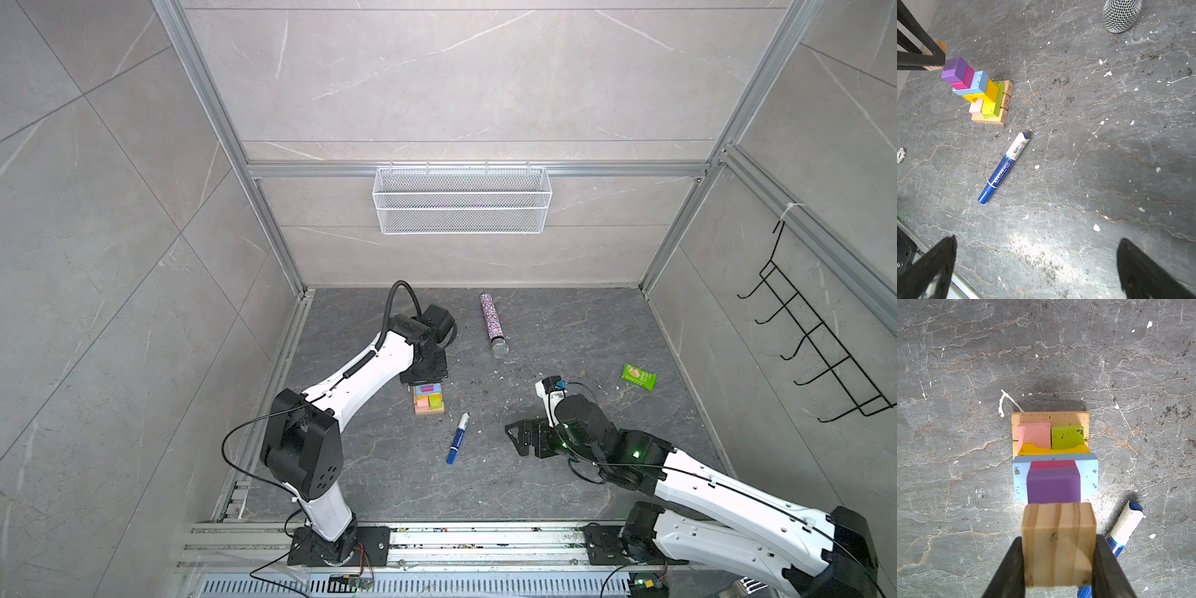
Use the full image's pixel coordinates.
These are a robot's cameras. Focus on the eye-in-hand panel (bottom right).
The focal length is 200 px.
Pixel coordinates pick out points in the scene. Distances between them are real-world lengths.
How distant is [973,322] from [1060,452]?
0.140 metres

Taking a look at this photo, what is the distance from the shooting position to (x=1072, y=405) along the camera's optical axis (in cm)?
20.2

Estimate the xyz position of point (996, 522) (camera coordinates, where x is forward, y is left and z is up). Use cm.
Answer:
(23.9, 5.5, -7.7)

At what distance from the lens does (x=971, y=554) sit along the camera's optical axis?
251 millimetres

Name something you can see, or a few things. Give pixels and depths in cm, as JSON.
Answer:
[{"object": "tan cube", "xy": [1058, 545], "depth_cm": 8.2}, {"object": "purple block", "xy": [1053, 485], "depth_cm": 11.3}]

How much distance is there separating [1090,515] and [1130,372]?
15.9 centimetres

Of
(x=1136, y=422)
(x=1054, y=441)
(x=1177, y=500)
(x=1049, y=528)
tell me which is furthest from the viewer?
(x=1177, y=500)

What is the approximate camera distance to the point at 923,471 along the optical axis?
0.737 feet

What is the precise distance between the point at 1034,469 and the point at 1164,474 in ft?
0.554

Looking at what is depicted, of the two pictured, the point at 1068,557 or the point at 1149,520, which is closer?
the point at 1068,557

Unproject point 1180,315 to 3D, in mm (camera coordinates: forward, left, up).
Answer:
(177, -129, 120)

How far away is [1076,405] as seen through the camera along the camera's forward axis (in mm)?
202

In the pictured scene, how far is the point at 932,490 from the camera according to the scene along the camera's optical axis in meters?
0.230

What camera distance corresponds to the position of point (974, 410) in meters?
0.206

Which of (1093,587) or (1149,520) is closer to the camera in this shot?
(1093,587)

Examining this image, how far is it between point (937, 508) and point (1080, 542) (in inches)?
8.10

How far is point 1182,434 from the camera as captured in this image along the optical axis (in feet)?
0.681

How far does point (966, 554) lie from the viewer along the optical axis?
25.1 centimetres
